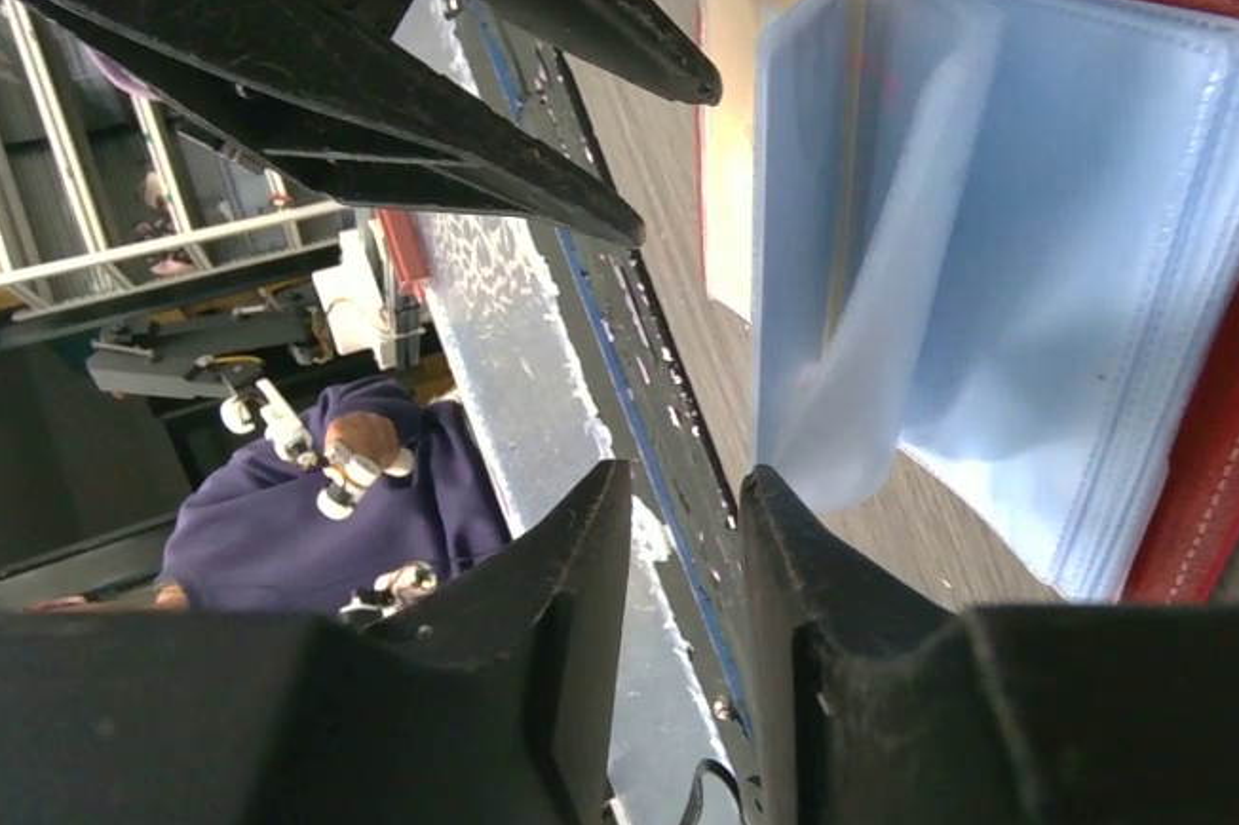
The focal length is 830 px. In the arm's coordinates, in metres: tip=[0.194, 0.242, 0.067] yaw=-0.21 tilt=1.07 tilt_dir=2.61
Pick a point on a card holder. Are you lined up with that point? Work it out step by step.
Card holder: pixel (1135, 130)
Going straight down, the gripper lands at: (897, 400)
Error right in the picture ≈ 0.036 m
Error up in the picture ≈ 0.067 m
Picture right, in the arm's axes = (cos(yaw), sin(yaw)) = (cos(-0.21), sin(-0.21)) = (0.978, -0.208)
Picture up, in the arm's axes = (-sin(yaw), cos(yaw)) = (0.208, 0.978)
Move = error right × picture right + error up × picture up = 0.036 × (0.978, -0.208) + 0.067 × (0.208, 0.978) = (0.049, 0.058) m
Target = tip + move = (0.194, 0.242) + (0.049, 0.058) = (0.243, 0.300) m
Length of the move = √(0.049² + 0.058²) = 0.076 m
Lined up (within 0.02 m)? 0.076 ≥ 0.02, so no
